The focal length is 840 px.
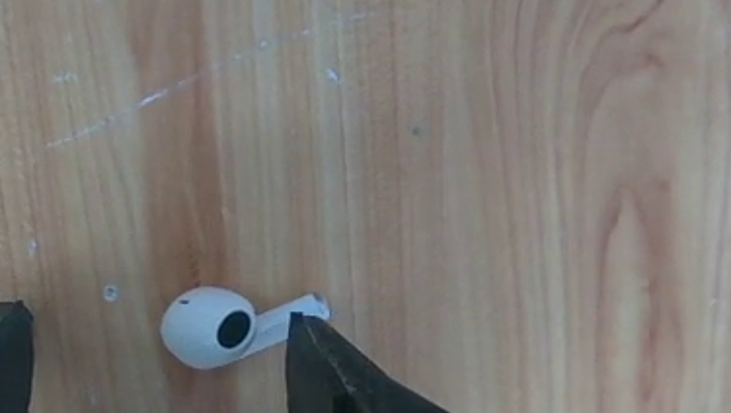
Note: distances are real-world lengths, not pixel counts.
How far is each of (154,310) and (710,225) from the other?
4.68 inches

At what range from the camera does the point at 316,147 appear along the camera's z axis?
6.18 inches

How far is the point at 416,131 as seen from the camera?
16.4cm

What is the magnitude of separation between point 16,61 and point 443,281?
0.092 metres

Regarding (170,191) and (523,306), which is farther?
(523,306)

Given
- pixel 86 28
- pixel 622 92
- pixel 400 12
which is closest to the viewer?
pixel 86 28

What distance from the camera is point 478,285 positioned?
0.177 meters

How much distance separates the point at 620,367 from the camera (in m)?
0.194

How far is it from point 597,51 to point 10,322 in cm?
12.2

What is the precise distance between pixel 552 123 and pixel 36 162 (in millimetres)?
99

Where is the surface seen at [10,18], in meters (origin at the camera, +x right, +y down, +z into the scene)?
(-0.059, -0.032, 0.131)

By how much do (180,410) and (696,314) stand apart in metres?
0.114

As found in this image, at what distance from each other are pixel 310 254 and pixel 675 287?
0.083m

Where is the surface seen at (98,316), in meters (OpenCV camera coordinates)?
(-0.049, 0.020, 0.148)

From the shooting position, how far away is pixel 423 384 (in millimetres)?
177

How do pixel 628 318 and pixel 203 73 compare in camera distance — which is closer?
pixel 203 73

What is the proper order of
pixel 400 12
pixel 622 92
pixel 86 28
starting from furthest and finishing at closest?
pixel 622 92 > pixel 400 12 > pixel 86 28

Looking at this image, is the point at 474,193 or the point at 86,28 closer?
the point at 86,28

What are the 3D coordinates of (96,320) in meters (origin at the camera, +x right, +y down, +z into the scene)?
(-0.049, 0.021, 0.148)

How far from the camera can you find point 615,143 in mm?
181

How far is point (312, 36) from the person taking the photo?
0.500 feet

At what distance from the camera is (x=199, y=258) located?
0.153m

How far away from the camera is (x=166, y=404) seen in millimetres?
157
